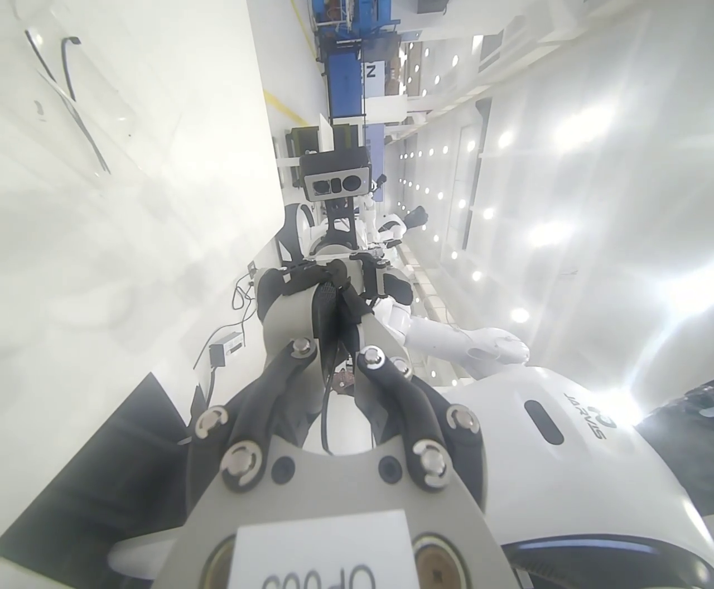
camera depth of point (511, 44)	4.066 m.
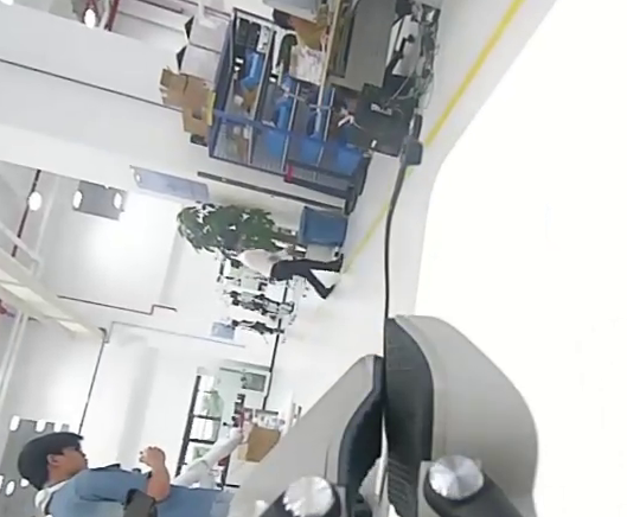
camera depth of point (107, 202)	6.595 m.
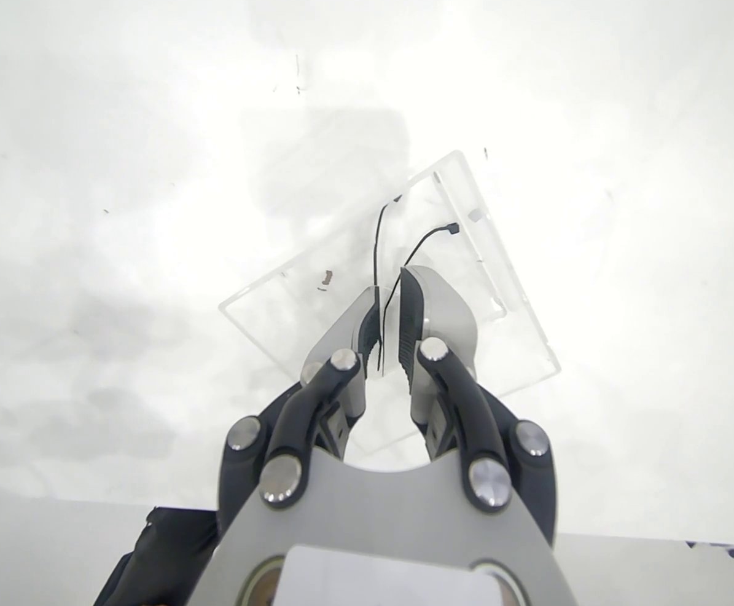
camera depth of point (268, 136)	0.110 m.
